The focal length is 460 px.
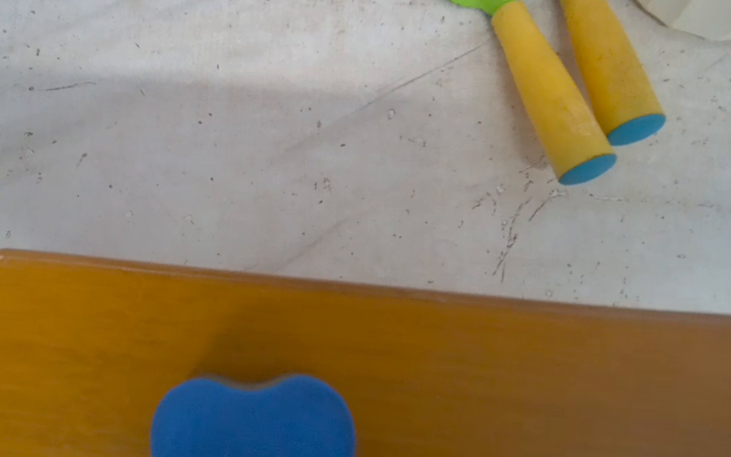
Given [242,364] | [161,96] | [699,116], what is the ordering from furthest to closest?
[699,116], [161,96], [242,364]

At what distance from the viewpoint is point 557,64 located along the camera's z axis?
10.90 inches

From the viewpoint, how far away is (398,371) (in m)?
0.11

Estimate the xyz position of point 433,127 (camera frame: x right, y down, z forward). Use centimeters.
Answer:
(3.5, -5.3, 28.6)

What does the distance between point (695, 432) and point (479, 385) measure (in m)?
0.05

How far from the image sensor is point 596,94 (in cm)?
28.1

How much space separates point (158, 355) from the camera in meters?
0.10

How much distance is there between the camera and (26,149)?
0.23 meters

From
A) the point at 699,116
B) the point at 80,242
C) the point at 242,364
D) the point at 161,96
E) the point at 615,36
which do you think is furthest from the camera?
the point at 699,116

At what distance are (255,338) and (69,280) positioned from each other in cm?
4.6

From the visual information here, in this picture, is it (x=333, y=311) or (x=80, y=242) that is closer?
(x=333, y=311)

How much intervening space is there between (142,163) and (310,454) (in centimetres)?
21.3

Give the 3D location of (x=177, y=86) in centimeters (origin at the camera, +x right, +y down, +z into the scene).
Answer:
(-11.1, -7.8, 25.9)

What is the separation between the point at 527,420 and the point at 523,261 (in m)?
0.18

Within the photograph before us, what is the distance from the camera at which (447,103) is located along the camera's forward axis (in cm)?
29.1

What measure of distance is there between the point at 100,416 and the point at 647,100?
0.910 ft

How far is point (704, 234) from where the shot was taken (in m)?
0.31

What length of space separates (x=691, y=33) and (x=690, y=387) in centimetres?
26.5

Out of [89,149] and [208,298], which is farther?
[89,149]

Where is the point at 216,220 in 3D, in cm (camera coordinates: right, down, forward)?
(-8.4, -0.4, 24.9)

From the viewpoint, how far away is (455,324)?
11.3cm

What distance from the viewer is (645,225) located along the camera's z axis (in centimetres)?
30.0

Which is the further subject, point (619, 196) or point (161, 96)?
point (619, 196)
